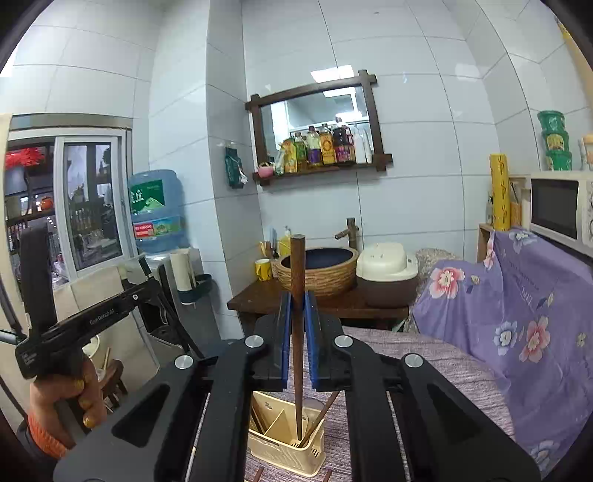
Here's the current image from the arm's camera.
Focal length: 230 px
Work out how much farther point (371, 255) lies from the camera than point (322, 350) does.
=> 73.5 cm
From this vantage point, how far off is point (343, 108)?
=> 108.6 cm
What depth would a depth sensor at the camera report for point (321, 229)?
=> 126.8 cm
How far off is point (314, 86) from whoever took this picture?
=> 104.3 cm
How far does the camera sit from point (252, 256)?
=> 126.1 cm
